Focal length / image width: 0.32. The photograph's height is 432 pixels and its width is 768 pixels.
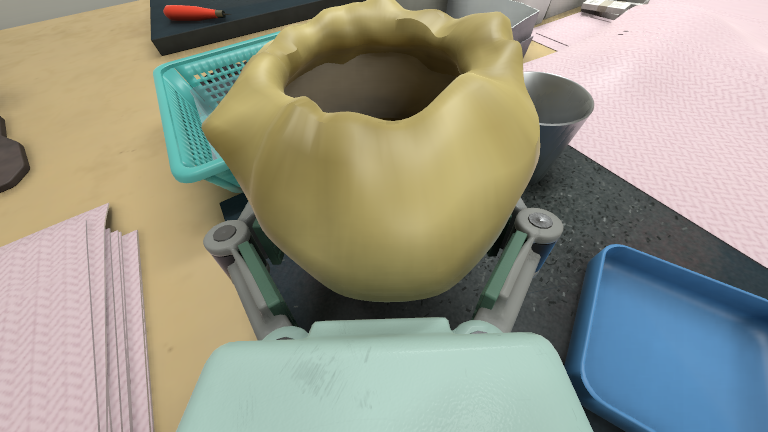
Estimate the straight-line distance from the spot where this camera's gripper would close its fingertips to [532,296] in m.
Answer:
0.12

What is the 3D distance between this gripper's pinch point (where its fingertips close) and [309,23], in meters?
0.07

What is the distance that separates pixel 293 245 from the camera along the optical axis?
6.4 centimetres

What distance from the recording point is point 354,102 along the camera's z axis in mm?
137

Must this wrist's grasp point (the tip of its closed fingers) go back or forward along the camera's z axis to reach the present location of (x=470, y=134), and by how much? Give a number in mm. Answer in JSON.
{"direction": "back", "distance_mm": 76}

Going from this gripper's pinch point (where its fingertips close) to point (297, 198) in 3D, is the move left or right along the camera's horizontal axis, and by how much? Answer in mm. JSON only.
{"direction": "left", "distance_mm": 18}

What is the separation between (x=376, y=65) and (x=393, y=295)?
4.22 inches

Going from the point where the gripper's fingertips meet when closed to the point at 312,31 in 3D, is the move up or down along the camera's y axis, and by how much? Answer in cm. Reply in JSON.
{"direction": "up", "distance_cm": 5.0}

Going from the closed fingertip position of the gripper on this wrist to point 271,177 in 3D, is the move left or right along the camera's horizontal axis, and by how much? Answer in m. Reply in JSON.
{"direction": "left", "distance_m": 0.023}

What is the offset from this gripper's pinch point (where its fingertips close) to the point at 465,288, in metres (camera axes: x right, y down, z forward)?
(0.052, 0.062, 0.035)

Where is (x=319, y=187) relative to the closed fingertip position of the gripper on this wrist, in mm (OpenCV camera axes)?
(-13, 10, -76)

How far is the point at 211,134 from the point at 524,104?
78 millimetres

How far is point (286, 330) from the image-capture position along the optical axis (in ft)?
0.23

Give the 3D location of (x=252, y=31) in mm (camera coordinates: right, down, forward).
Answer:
(-217, -304, 449)

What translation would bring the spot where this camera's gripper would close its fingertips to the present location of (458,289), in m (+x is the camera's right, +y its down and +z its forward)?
(0.048, 0.062, 0.035)

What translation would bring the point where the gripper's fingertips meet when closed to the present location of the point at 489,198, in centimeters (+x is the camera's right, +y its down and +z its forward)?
(2.5, 1.3, -7.4)

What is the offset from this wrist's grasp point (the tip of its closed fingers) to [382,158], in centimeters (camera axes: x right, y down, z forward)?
(0.1, 0.4, -7.8)

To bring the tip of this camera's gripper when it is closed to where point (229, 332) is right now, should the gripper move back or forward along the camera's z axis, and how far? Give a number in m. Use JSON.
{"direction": "forward", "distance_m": 0.035}

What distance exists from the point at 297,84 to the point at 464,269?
0.10m

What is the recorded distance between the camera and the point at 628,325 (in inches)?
5.90
